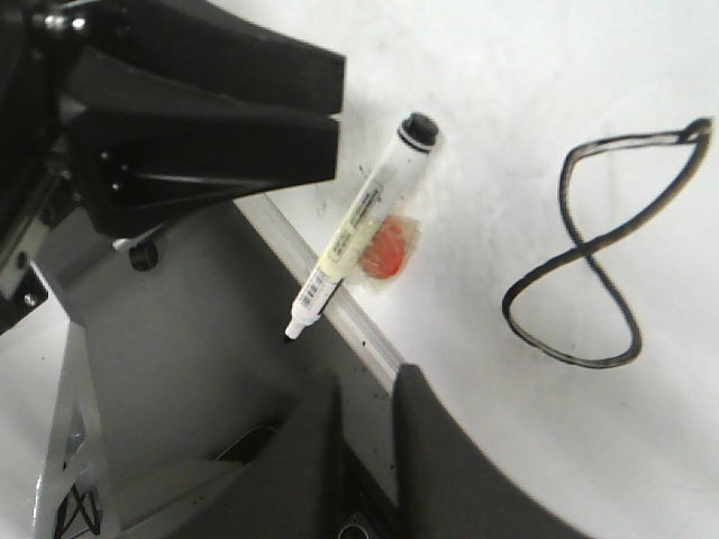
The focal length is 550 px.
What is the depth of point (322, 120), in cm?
16.3
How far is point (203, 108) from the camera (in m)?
0.15
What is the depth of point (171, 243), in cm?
139.1
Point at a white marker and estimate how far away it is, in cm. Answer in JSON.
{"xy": [400, 165], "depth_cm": 21.5}
